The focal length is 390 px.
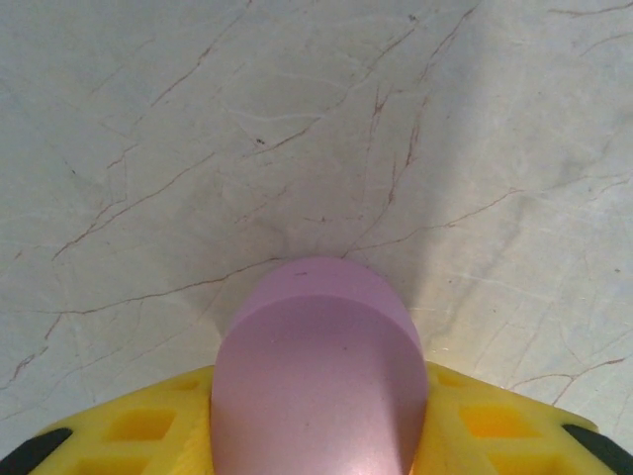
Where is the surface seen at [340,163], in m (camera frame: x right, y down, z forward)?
(0.006, -0.016, 0.081)

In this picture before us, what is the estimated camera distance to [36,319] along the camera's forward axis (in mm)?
100

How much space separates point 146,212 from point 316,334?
50mm

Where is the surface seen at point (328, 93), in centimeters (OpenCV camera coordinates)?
(0.4, -2.9, 7.7)

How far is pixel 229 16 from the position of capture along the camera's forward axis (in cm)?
7.4

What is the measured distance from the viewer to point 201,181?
85mm

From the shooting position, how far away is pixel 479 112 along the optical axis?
76mm

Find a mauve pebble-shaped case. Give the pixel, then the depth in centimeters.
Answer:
(316, 337), 6.3 centimeters

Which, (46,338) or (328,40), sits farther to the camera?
(46,338)

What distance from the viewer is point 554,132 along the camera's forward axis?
0.250ft

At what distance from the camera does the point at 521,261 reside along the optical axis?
0.09 metres

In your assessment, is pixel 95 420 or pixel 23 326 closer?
pixel 95 420

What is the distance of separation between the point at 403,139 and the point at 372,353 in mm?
43

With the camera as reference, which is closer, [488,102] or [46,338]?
[488,102]

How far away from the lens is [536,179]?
0.260 ft

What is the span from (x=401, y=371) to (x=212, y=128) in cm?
6.0

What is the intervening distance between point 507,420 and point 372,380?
0.02 m

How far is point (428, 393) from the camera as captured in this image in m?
0.07
